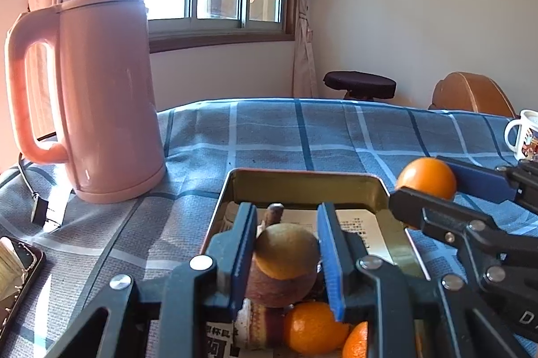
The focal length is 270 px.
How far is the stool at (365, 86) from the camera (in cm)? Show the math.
True size ≈ 56.4 cm
Opposite edges: (324, 83), (395, 89)
Size in the image = √((395 − 324)² + (89 − 83)²) = 71 px
Distance = focal length × true size ÷ size in the image = 270 × 56.4 ÷ 71 = 214.5 cm
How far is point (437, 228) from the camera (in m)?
0.100
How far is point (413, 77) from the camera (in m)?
2.285
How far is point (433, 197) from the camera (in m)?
0.111
